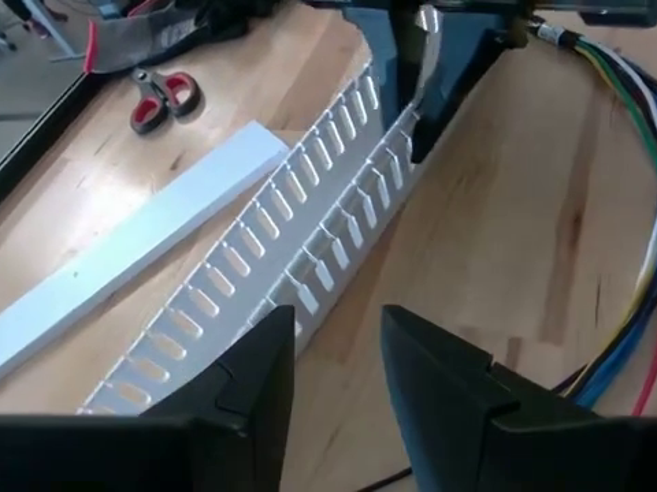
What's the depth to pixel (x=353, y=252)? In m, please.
0.231 metres
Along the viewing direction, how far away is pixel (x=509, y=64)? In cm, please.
30.2 centimetres
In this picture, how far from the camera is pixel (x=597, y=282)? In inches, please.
7.9 inches
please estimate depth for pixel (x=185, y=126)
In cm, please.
38.9 centimetres
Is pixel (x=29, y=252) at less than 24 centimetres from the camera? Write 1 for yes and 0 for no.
0
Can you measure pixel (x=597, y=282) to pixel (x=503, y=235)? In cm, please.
4.6 centimetres
